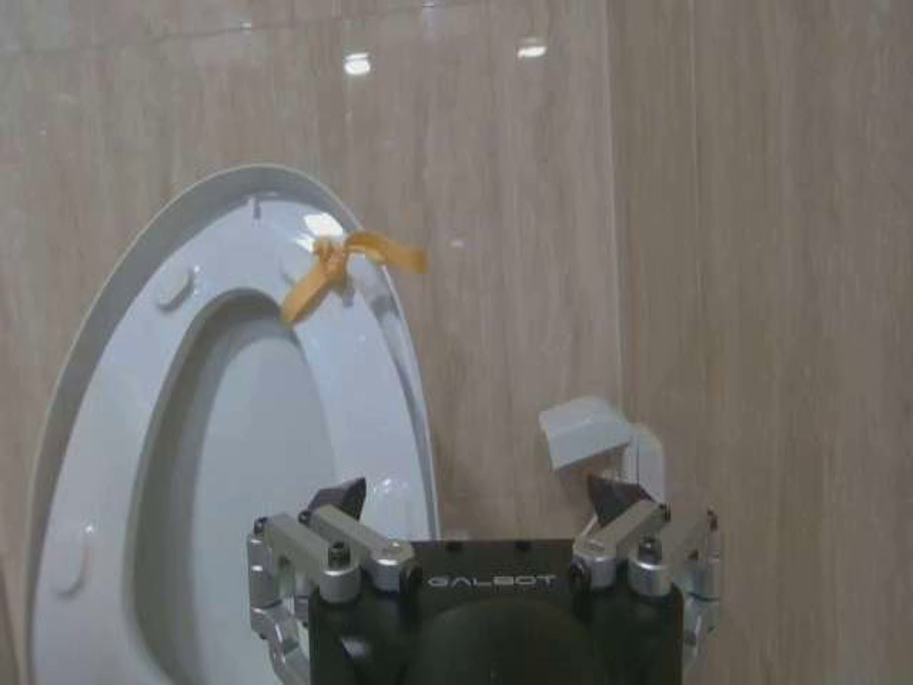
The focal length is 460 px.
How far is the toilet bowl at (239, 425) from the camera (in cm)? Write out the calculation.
Physical size ≈ 34.1 cm
Endpoints: (46, 425), (427, 425)
Size in the image = 427 - 46 = 381 px
Depth = focal length × physical size / size in the image = 460 × 34.1 / 381 = 41.2 cm
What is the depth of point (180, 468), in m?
0.443
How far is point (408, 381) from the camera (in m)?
0.411
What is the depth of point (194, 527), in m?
0.453
